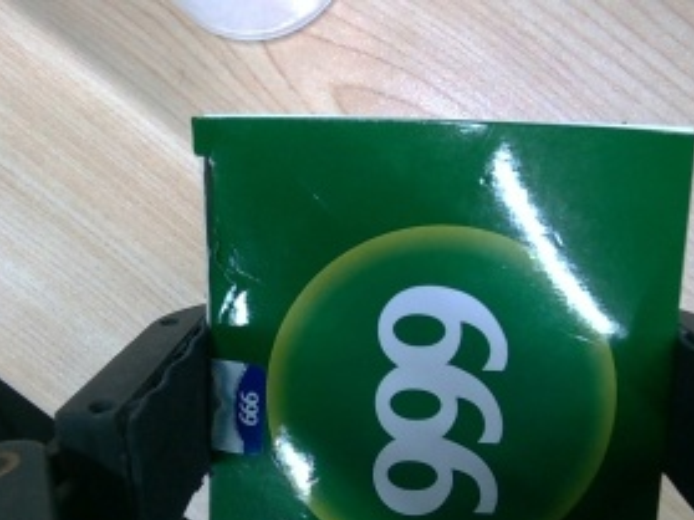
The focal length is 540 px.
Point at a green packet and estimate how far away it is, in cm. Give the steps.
Location: (448, 255)
Endpoints: (215, 357), (670, 357)
Size in pixels = 670 - 215 = 455 px
Physical size: about 6.9 cm
Distance from the camera = focal length * physical size / size in pixels = 540 * 6.9 / 455 = 8.2 cm
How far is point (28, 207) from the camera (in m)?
0.16
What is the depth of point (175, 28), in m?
0.15
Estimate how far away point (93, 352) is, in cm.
16.5
